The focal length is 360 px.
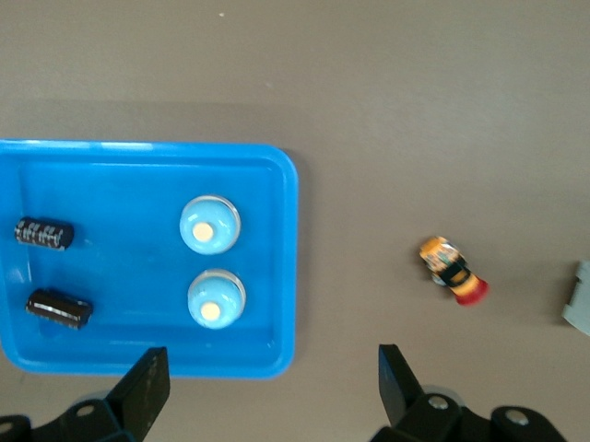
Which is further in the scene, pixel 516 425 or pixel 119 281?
pixel 119 281

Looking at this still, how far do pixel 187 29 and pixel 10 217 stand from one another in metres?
0.282

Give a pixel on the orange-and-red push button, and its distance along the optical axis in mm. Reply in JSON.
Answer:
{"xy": [451, 271], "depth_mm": 382}

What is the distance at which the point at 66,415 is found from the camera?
10.2cm

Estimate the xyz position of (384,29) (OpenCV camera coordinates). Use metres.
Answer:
(0.090, -0.198, 0.361)

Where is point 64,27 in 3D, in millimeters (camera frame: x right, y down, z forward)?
(-238, -201, 363)

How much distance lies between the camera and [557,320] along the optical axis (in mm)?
426

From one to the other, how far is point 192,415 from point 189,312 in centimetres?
14.7

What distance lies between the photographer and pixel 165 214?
15.74 inches

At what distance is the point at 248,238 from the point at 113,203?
0.510ft

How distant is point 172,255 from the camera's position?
0.410 metres

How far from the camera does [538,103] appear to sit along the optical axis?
37.5cm

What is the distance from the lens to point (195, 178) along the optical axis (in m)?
0.391

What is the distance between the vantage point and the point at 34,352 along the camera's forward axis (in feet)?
1.387

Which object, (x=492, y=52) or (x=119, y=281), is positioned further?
(x=119, y=281)

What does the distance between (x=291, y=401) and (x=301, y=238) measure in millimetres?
215

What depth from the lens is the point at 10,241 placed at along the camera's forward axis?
15.47 inches

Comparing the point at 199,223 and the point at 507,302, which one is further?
the point at 507,302
